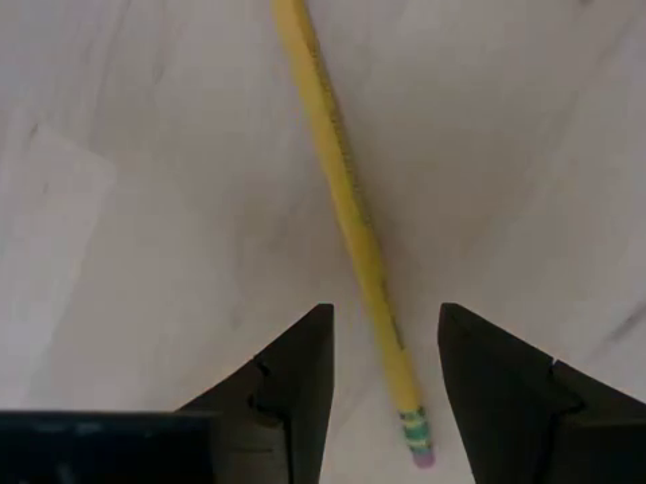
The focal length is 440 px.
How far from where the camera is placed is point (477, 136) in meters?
0.11

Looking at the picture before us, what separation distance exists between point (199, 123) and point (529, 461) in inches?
4.13

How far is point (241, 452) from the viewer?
49 mm

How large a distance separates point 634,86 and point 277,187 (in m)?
0.09

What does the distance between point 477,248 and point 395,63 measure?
5.3 cm

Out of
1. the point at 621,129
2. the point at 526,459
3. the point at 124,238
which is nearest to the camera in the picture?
the point at 526,459

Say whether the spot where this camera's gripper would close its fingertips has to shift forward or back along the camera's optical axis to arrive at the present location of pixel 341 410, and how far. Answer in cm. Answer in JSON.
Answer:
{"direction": "forward", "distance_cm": 2.8}

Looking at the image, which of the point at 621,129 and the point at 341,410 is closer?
the point at 621,129

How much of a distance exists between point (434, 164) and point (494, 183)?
17 mm

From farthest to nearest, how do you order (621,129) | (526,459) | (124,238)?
1. (124,238)
2. (621,129)
3. (526,459)

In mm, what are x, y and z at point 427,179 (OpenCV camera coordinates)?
(28, -16, 114)

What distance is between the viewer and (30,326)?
5.53 inches

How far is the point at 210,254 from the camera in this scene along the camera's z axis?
0.416 ft

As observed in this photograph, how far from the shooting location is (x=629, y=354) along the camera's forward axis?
0.12m

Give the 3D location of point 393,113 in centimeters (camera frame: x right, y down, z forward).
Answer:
(1.8, -3.3, 11.1)

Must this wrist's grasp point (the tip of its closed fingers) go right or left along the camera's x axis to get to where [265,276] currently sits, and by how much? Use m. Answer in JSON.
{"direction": "left", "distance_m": 0.030}

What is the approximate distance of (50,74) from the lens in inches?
4.63

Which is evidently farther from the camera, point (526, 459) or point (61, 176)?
point (61, 176)

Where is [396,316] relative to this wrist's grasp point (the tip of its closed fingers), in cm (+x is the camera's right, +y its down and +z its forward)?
(0.8, 0.2, 1.7)

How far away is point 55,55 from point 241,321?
0.09m

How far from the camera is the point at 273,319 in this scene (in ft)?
0.43

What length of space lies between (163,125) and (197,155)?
12 millimetres

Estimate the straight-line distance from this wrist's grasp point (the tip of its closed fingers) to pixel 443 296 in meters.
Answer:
0.03

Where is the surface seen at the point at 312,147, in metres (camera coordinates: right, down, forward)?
(-0.003, -0.025, 0.115)

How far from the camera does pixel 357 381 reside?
5.24 inches

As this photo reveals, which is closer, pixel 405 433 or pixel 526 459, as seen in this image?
pixel 526 459

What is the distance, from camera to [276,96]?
11.3cm
